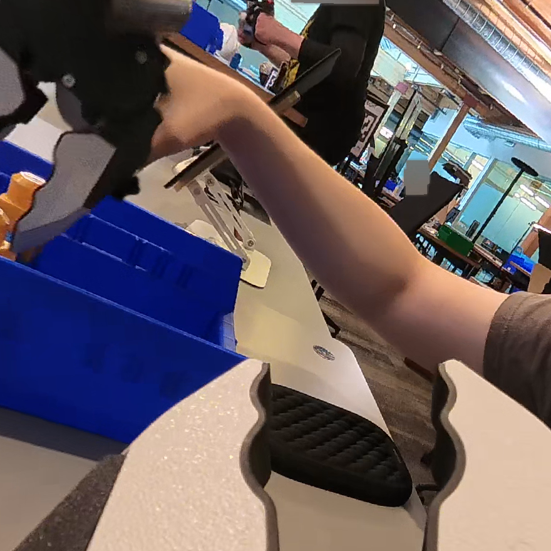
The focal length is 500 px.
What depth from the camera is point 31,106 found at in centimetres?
35.2

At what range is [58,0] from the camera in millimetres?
262

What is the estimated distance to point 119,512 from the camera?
0.257ft

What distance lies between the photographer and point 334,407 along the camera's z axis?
0.515m

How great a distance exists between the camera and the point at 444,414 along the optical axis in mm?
97

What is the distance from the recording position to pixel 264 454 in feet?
0.328
